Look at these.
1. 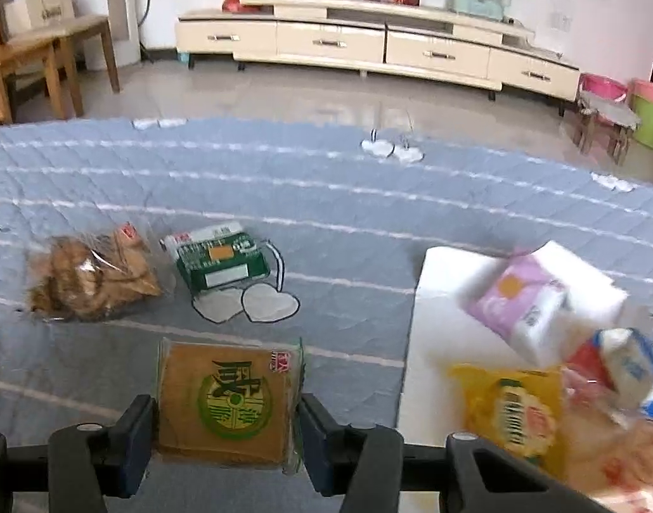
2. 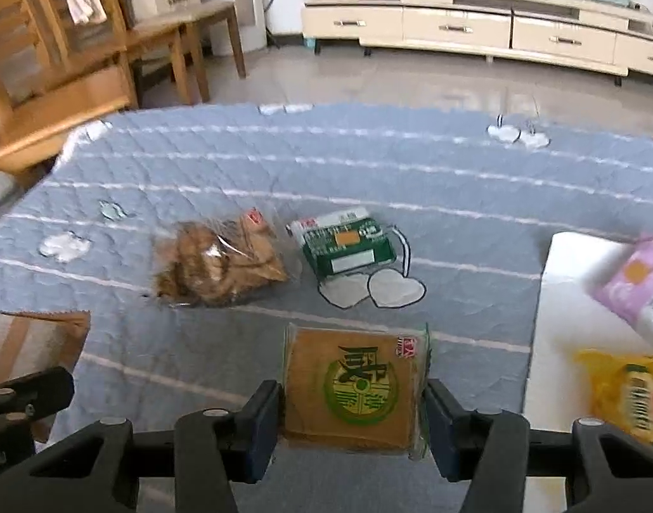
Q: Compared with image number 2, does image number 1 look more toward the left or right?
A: right
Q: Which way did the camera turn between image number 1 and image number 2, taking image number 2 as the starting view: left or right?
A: right
